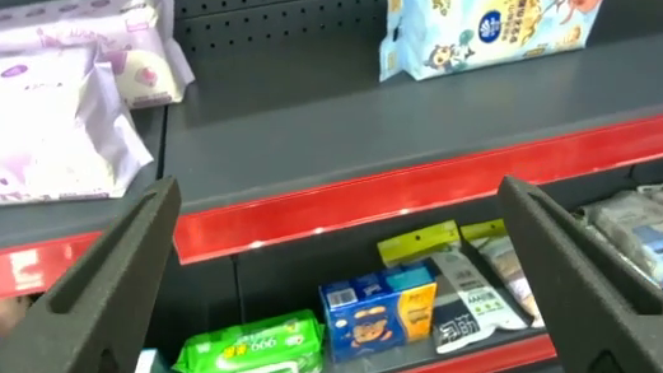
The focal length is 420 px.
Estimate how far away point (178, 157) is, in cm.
39.2
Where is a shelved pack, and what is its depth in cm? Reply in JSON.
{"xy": [20, 135], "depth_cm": 31.4}
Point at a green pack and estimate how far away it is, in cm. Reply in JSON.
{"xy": [241, 359], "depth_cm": 58.7}
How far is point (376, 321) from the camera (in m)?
0.608
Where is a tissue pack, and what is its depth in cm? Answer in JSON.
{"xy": [472, 19], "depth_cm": 41.5}
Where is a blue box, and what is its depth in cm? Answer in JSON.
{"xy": [377, 306], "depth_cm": 58.5}
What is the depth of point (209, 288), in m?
0.803
